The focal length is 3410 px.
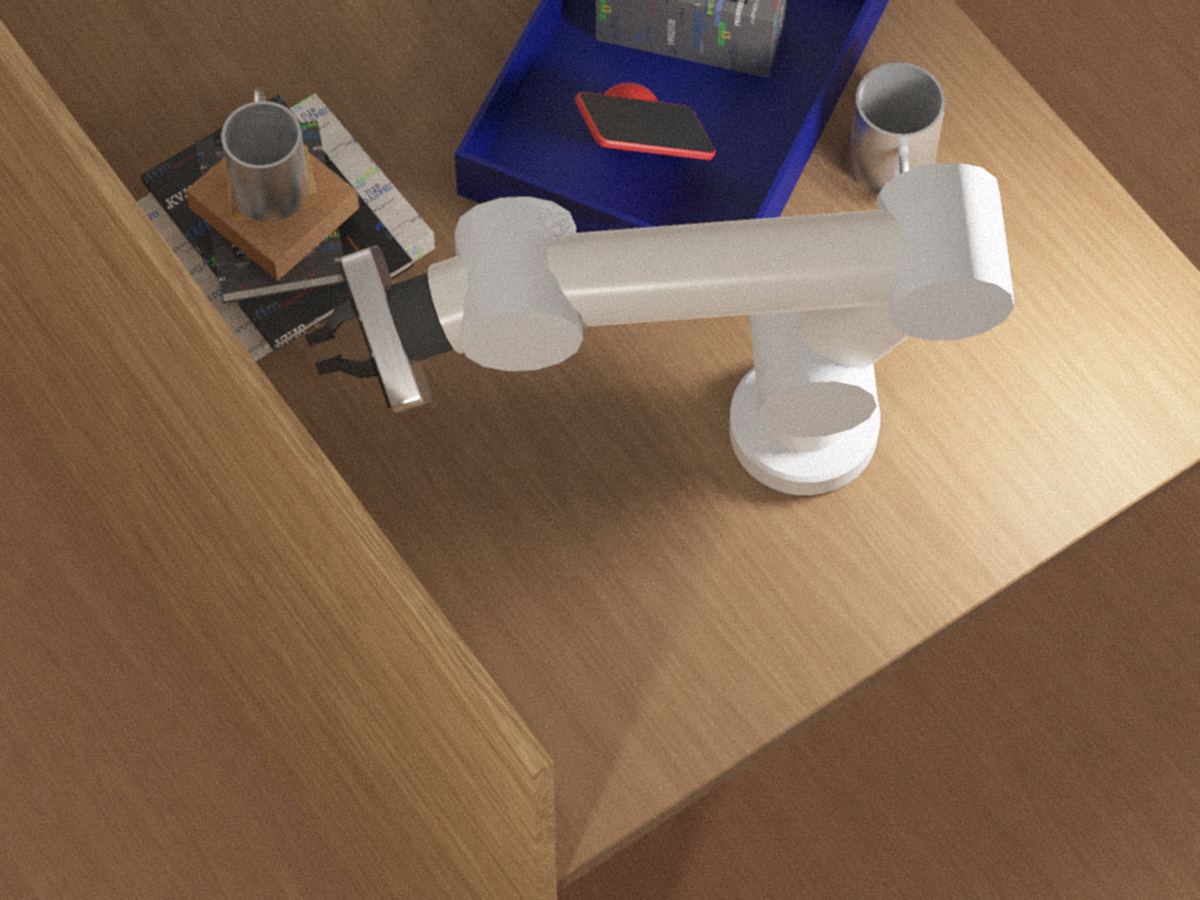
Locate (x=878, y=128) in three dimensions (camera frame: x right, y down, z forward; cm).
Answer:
(26.8, -30.9, 328.0)

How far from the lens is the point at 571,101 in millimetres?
3418

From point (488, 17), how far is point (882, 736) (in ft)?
3.37

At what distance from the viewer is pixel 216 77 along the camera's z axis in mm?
3434

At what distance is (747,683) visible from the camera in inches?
123.09

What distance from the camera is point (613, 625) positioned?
10.346ft

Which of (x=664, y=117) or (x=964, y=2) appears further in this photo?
(x=964, y=2)

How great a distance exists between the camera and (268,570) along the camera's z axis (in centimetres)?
329.2

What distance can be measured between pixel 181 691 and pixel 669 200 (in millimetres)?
1001

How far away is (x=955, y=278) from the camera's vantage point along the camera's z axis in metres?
2.90

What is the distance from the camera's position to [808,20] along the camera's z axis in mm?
3464

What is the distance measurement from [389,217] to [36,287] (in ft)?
1.54

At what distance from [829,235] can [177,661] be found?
1350mm

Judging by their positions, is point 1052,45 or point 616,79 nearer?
point 616,79

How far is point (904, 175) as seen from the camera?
295.6 cm

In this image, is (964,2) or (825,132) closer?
(825,132)

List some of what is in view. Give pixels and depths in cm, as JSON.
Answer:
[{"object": "mug", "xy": [895, 123], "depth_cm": 340.4}]

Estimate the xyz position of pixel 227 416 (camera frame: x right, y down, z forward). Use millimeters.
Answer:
(-334, -30, 3059)
